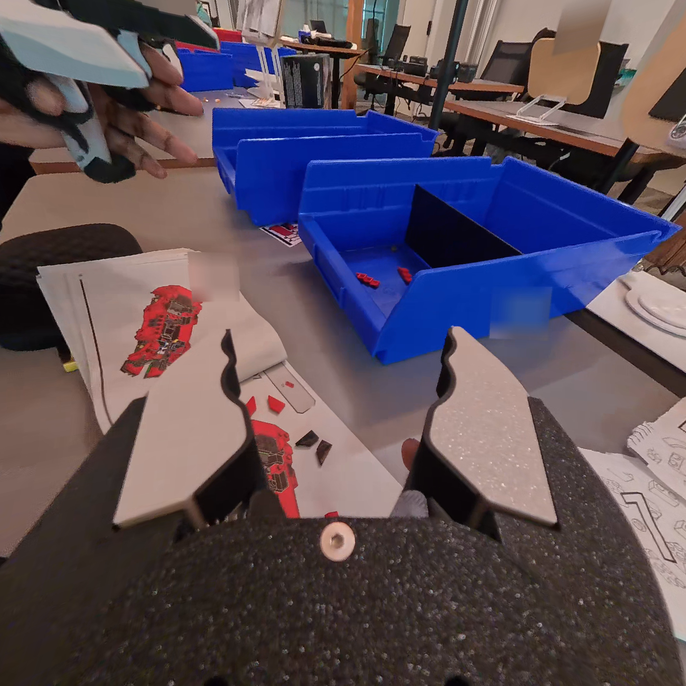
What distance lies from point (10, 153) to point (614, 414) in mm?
1024

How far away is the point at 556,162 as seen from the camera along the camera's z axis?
137.3 cm

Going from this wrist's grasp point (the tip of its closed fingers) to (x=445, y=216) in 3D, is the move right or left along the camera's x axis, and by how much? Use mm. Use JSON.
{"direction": "right", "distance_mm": 114}

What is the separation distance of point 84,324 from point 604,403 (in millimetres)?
433

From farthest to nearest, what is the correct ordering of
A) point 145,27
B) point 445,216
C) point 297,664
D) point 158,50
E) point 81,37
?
point 445,216, point 158,50, point 145,27, point 81,37, point 297,664

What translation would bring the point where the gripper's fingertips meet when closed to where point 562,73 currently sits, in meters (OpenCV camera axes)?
(1.050, -1.282, 1.233)

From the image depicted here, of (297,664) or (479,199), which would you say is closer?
(297,664)

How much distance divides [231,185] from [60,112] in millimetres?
241

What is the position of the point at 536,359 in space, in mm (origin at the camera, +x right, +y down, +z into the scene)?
(183, 15, 272)

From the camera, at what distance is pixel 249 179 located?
1.137 feet

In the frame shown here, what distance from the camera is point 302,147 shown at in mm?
343

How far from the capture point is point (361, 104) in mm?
4287

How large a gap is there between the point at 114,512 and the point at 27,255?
0.367 meters

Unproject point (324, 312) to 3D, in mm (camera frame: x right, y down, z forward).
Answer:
(-18, -32, 294)

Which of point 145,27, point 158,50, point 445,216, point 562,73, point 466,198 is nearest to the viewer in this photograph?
point 145,27

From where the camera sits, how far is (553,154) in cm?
139.8

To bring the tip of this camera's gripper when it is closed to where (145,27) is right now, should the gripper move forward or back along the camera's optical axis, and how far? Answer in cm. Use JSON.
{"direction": "forward", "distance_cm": 2.3}

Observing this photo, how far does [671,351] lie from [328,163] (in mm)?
400

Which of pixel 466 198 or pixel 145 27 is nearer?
pixel 145 27

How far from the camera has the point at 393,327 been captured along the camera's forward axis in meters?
0.204

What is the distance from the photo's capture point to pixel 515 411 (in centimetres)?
7.9

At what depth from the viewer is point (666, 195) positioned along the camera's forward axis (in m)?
3.029

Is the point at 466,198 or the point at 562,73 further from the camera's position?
the point at 562,73

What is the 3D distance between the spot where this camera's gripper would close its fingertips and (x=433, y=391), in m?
0.130

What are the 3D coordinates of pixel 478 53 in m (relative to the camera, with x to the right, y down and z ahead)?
(2.019, -4.318, 4.286)

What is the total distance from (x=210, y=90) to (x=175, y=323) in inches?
51.45

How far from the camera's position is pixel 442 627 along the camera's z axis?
0.041 m
